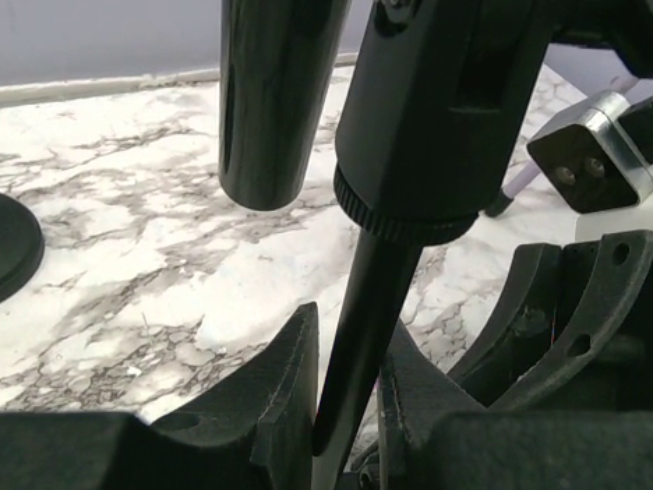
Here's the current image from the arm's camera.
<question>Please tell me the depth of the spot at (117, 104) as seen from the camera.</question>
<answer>0.539 m</answer>
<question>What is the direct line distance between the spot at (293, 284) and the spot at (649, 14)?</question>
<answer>0.368 m</answer>
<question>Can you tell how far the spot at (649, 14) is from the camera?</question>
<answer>0.059 m</answer>
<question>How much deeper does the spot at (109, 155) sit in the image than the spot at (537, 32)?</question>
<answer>0.427 m</answer>
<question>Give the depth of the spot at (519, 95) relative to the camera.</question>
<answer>0.064 m</answer>
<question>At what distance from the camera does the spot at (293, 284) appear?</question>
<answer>0.417 m</answer>
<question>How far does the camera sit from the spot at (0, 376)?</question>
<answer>0.337 m</answer>
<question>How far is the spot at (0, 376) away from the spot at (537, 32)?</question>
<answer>0.366 m</answer>
